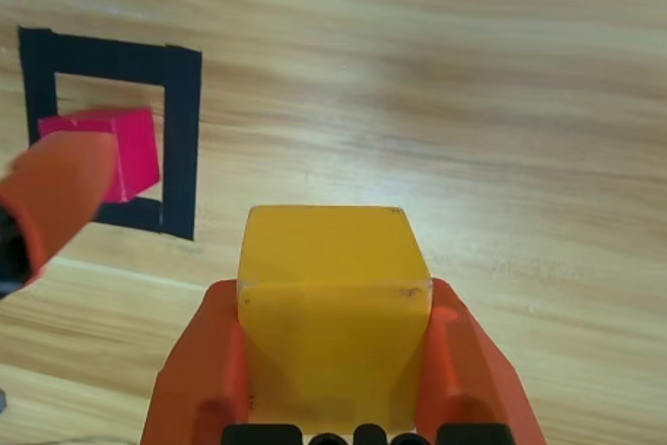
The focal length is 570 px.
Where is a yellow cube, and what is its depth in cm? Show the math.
Pixel: (332, 280)
Edges: (240, 319), (426, 319)
Size in the image = 426 − 240 = 186 px
True size ≈ 4.0 cm
Distance from the camera = focal length × true size / size in the image = 570 × 4.0 / 186 = 12.3 cm
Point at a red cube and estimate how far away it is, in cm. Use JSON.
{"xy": [132, 124], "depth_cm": 28.4}
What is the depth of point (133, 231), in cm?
33.1
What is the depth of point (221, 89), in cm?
28.8
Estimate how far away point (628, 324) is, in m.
0.294
